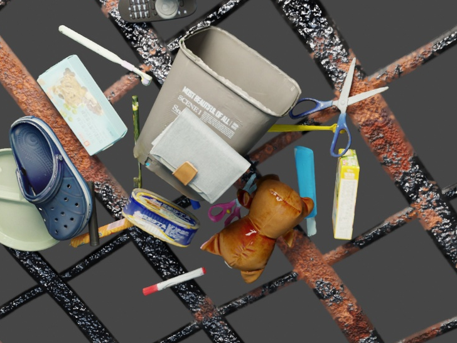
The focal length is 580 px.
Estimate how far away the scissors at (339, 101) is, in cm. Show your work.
Edge pixels: (388, 87), (330, 152)
True size across the line of sight ≈ 14.9 cm
Size in the image = √((388 - 330)² + (152 - 87)²) = 87 px
Distance from the camera = focal length × true size / size in the image = 580 × 14.9 / 87 = 99.3 cm
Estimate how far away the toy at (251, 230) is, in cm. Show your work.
Edge pixels: (287, 184), (230, 267)
True size across the line of sight ≈ 18.5 cm
Size in the image = √((287 - 230)² + (267 - 184)²) = 101 px
Distance from the camera = focal length × true size / size in the image = 580 × 18.5 / 101 = 106.2 cm
